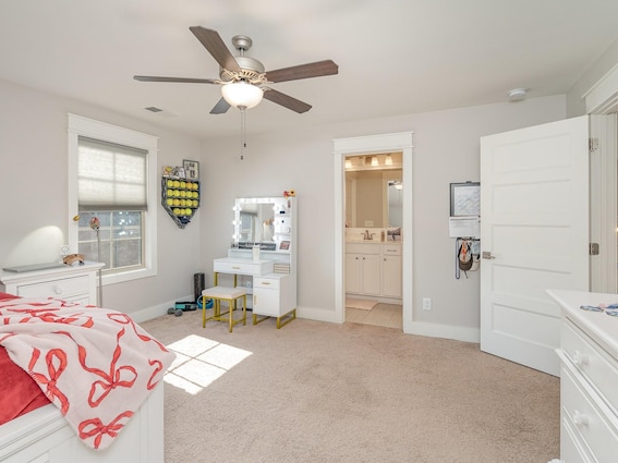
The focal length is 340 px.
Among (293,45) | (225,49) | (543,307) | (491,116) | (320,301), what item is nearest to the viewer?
(225,49)

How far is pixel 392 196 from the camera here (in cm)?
584

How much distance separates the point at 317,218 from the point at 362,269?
1533mm

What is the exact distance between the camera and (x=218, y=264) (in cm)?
421

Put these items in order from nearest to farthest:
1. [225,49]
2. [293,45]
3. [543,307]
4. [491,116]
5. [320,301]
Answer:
[225,49], [293,45], [543,307], [491,116], [320,301]

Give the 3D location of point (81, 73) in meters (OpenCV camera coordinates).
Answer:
(-1.83, -1.27, 2.68)

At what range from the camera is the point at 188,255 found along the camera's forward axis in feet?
15.6

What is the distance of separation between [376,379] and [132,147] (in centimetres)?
360

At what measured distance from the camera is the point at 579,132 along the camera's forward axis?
8.68 ft

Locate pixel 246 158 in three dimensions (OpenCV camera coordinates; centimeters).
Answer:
(-85, -100, 460)

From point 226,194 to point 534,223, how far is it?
11.9 ft

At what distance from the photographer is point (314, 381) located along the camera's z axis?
8.61 ft

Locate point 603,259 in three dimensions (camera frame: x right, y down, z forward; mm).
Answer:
(2238, 216, 2615)

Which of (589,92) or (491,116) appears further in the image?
(491,116)

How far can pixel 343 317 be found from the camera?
4.15 meters

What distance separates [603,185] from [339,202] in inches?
93.6

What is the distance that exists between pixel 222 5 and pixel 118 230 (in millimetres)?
3012

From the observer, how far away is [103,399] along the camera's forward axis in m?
1.15

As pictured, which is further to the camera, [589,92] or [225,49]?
[589,92]

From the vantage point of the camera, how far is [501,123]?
11.2ft

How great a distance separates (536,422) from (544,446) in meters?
0.25

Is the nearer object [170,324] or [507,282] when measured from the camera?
[507,282]

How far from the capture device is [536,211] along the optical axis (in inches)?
113
